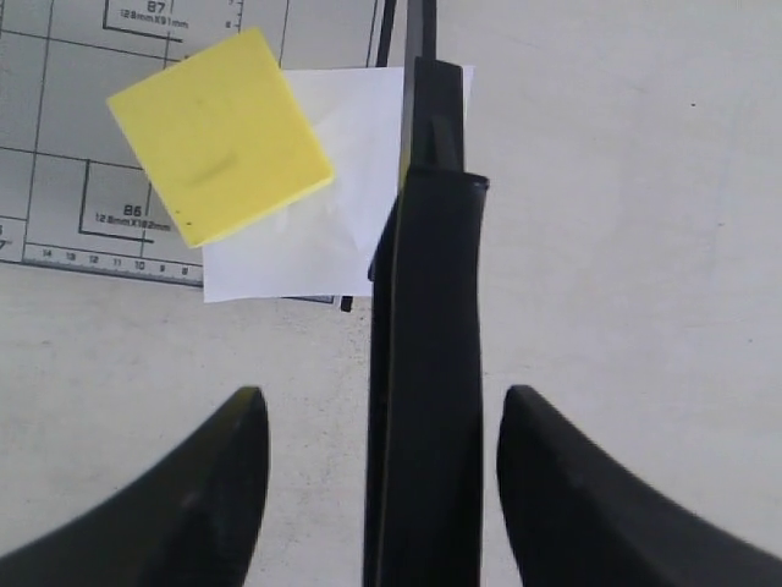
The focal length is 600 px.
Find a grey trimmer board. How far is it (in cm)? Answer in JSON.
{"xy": [73, 147], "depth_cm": 27.3}
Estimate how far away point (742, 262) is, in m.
0.352
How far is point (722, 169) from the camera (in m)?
0.346
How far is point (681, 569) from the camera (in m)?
0.062
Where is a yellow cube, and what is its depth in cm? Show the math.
Position in the image: (221, 136)
Edge pixels: (181, 61), (262, 217)
Size in pixels = sqrt((262 - 181)**2 + (217 - 61)**2) = 176 px
Actual size ~ 6.2 cm
Depth = focal length * actual size / size in pixels = 600 * 6.2 / 176 = 21.1 cm
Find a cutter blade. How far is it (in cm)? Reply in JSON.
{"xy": [428, 368], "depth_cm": 10.8}
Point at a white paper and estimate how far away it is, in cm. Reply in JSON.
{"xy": [331, 234], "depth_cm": 28.3}
